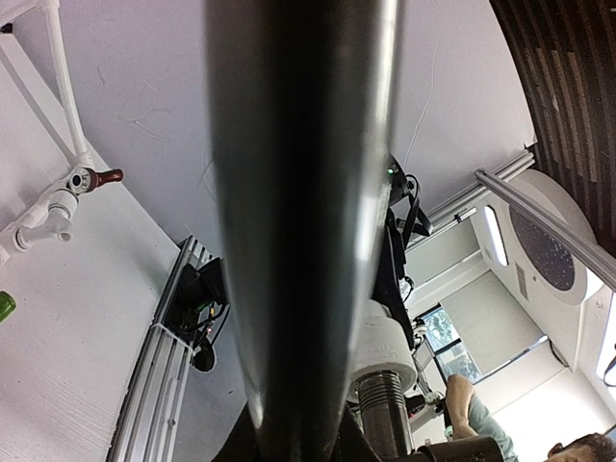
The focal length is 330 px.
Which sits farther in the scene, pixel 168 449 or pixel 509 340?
pixel 509 340

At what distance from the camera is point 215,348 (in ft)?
2.151

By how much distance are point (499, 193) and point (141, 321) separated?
83.4 cm

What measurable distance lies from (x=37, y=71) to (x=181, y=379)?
2.419 feet

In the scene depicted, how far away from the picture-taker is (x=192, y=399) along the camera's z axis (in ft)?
1.660

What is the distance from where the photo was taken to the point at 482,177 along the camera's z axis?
750 mm

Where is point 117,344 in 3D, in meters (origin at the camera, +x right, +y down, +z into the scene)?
(-0.290, 0.190, 0.446)

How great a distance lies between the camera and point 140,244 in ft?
2.079

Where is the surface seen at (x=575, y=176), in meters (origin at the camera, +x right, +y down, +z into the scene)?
(2.205, -0.388, 1.962)

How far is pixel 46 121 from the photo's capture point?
1.676 feet

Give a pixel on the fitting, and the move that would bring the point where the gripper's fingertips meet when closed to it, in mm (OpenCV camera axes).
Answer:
[383,345], offset (38, 2, 44)

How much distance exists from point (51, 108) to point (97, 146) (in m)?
0.151

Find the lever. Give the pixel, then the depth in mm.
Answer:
(110,177), 447 mm

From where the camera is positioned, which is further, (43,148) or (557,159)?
(557,159)

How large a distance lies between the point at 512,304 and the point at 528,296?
0.427 meters

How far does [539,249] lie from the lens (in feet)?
9.027

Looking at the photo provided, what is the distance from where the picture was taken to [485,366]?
13.420ft

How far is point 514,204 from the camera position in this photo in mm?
650

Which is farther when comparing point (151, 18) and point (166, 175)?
point (166, 175)
